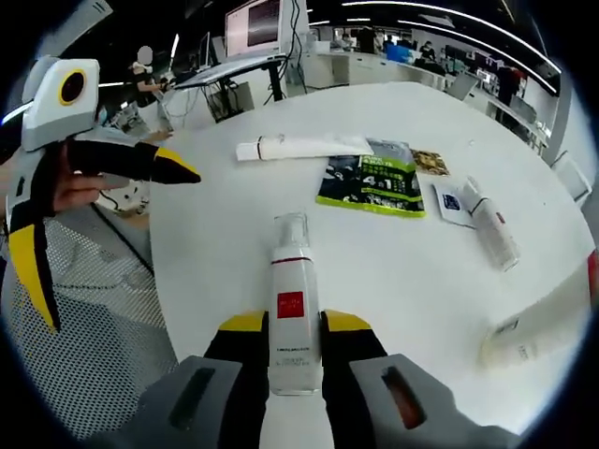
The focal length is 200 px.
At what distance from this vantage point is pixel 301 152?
0.25 meters

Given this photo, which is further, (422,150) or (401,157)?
(422,150)

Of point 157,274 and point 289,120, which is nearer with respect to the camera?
point 157,274

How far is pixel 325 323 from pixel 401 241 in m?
0.12

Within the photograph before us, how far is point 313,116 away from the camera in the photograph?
1.193 feet

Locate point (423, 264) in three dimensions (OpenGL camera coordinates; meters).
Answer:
(0.114, -0.035, -0.149)

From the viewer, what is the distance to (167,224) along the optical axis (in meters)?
0.22

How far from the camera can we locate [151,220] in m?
0.23

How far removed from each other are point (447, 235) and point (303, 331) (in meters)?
0.17

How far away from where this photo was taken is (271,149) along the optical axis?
0.828 ft

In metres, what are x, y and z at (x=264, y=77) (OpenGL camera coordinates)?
(-0.307, 1.428, -1.500)

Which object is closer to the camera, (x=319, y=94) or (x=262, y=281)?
(x=262, y=281)

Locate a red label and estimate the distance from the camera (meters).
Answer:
[291, 304], 0.105 meters

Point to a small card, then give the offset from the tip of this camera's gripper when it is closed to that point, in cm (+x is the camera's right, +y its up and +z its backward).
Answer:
(453,202), offset (17.7, 8.3, -5.4)

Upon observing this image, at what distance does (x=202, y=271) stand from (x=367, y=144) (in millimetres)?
265

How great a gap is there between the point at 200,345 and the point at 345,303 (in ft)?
0.41

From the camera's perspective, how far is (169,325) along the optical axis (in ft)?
0.46

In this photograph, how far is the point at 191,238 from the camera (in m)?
0.20

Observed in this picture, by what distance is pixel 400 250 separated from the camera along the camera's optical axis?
0.16 metres
